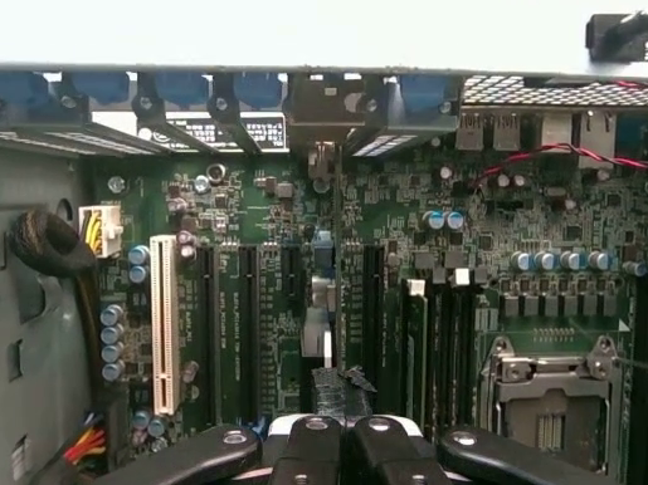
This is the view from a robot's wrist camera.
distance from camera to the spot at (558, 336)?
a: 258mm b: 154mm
a
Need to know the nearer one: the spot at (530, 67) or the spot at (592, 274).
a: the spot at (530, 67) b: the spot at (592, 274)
a
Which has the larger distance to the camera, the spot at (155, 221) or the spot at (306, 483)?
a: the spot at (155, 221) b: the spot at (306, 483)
a
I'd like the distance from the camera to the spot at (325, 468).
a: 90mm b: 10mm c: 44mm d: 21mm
a
